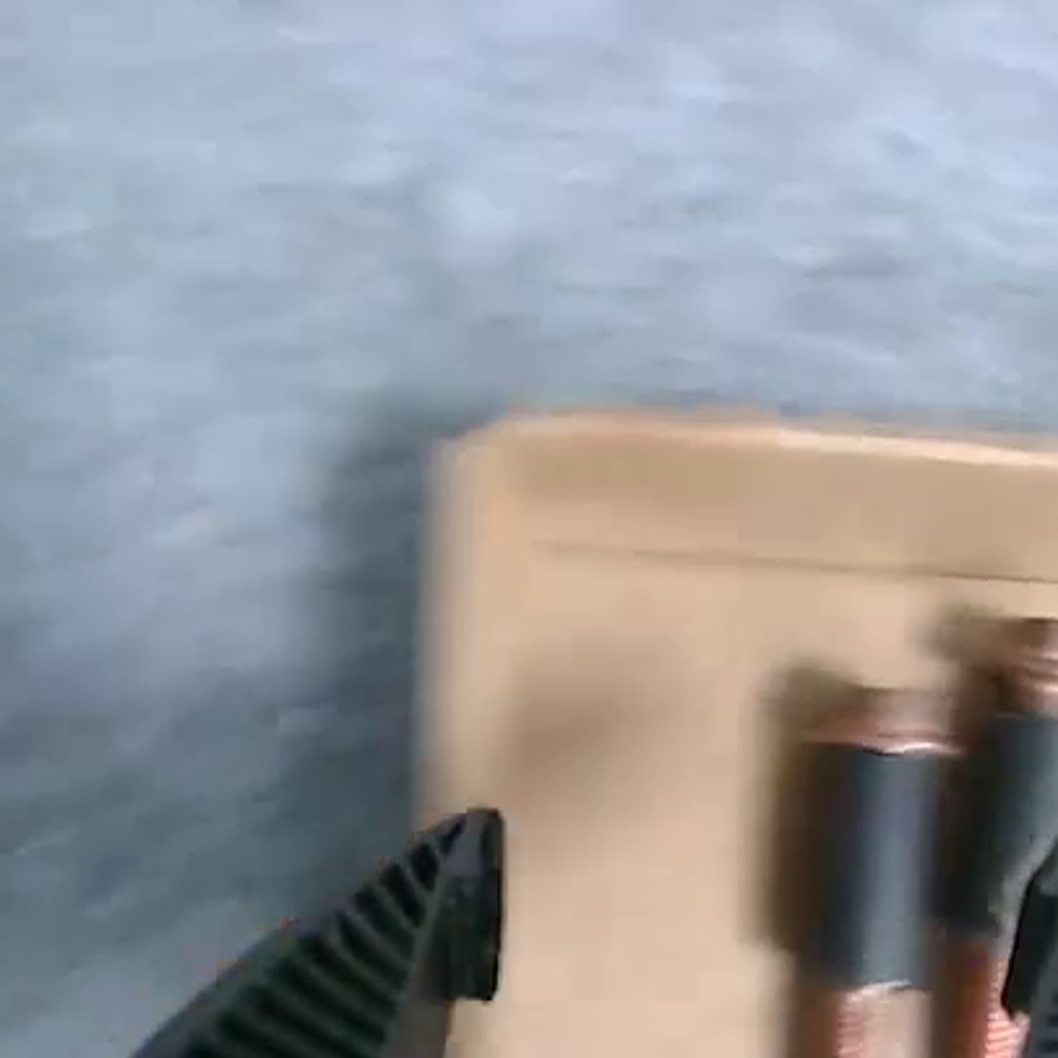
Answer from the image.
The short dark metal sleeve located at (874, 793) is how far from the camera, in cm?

17.0 centimetres

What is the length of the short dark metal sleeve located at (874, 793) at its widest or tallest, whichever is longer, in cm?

3.3 centimetres

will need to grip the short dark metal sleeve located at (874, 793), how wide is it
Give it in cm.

1.6 centimetres

